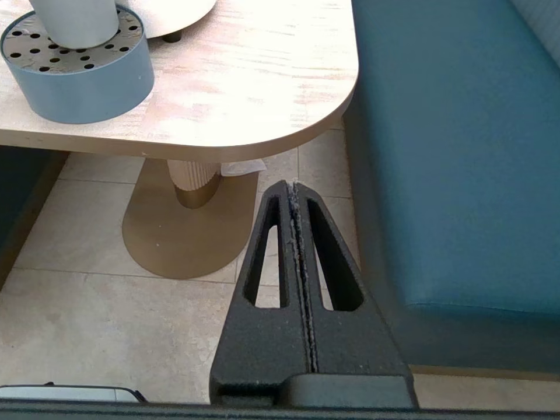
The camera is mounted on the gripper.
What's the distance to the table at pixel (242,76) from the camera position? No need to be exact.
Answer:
37cm
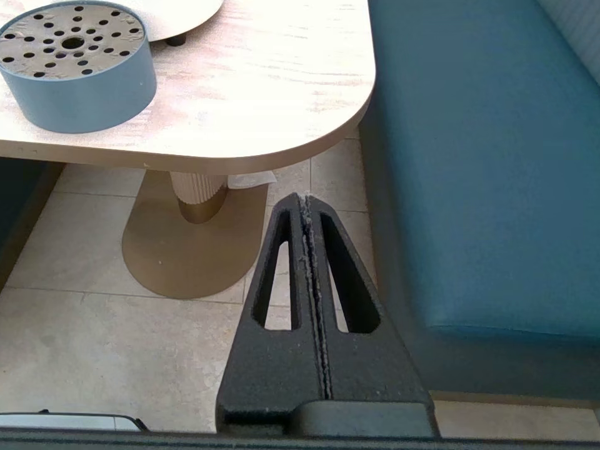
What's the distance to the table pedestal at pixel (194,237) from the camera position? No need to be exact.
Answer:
110cm
